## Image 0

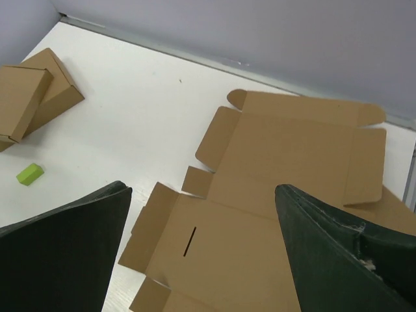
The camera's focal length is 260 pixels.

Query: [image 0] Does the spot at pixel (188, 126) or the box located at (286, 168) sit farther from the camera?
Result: the spot at pixel (188, 126)
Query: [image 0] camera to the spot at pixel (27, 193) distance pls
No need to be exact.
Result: 0.61 m
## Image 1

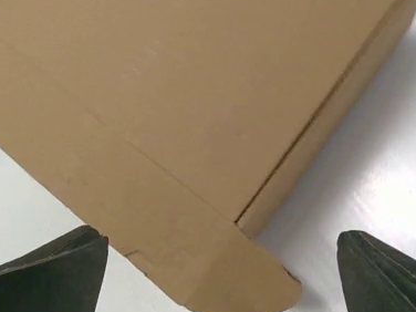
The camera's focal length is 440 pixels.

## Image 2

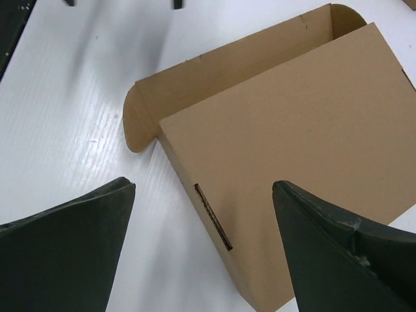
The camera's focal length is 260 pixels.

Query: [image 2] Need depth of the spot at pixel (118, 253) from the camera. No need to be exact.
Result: 0.13 m
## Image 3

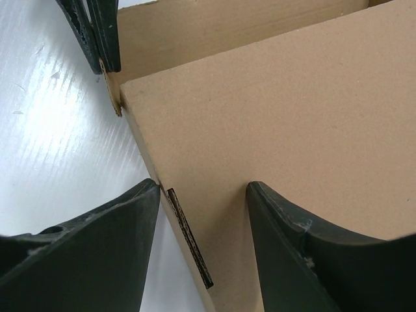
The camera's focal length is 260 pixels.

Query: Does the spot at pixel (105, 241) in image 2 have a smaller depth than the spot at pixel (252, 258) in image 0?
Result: yes
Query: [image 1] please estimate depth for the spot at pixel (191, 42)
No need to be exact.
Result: 0.27 m
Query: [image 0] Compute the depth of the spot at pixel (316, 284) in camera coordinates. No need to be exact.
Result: 0.09 m
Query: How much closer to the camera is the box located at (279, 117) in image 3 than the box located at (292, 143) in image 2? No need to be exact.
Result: 0.08 m
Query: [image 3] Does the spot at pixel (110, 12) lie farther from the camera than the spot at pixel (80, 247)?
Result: yes
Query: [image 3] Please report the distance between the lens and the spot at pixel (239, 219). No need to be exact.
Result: 0.15 m
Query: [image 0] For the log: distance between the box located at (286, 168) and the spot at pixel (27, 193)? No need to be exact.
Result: 0.61 m
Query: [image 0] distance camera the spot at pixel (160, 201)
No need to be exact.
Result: 0.54 m
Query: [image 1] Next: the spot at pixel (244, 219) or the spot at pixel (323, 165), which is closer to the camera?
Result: the spot at pixel (244, 219)
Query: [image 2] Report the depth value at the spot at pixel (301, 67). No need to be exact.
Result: 0.25 m
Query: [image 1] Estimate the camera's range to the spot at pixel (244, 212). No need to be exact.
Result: 0.24 m
